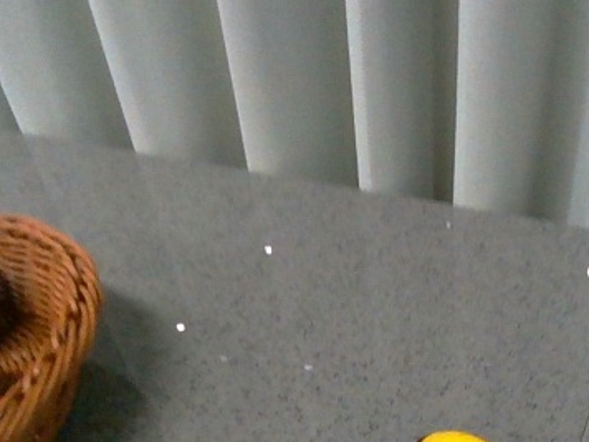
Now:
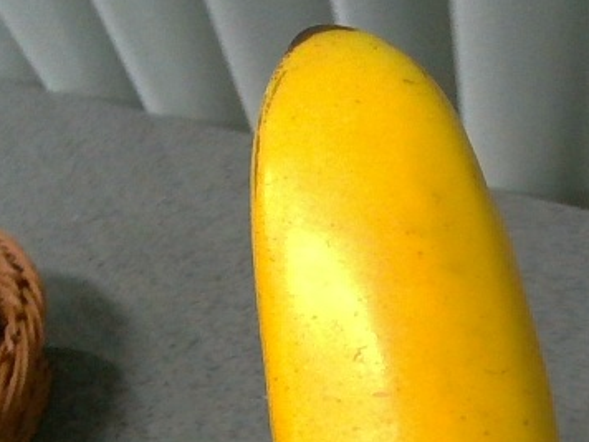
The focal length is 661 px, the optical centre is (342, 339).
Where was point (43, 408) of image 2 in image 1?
[76, 386]
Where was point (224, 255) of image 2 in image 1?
[241, 260]
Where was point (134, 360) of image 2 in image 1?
[166, 344]
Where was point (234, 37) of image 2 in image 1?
[244, 77]
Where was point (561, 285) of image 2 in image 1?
[556, 275]
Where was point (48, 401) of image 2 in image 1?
[79, 382]
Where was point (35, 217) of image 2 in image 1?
hidden
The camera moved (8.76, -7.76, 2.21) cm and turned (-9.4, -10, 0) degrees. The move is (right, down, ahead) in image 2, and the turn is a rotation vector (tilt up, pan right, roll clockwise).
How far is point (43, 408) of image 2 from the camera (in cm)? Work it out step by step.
Match in image 1: (76, 386)
Lens distortion: small
Corrected for the turn = (76, 386) rotated by (9.4, 10, 0) degrees = (202, 277)
Parallax in x = 202 - 43 = 159 px
Pixels from centre = 202 - 342 = -140 px
Depth = (focal length · move right - pixels from centre · move ahead) / parallax = (661 · 8.76 - (-140) · 2.21) / 159 = (5790.36 - (-309.4)) / 159 = 6099.76 / 159 = 38.4 cm
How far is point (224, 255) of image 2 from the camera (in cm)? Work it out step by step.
Match in image 1: (241, 260)
Lens distortion: small
Corrected for the turn = (241, 260) rotated by (9.4, 10, 0) degrees = (356, 148)
Parallax in x = 356 - 224 = 132 px
Pixels from centre = 356 - 342 = 14 px
Depth = (focal length · move right - pixels from centre · move ahead) / parallax = (661 · 8.76 - 14 · 2.21) / 132 = (5790.36 - 30.94) / 132 = 5759.42 / 132 = 43.6 cm
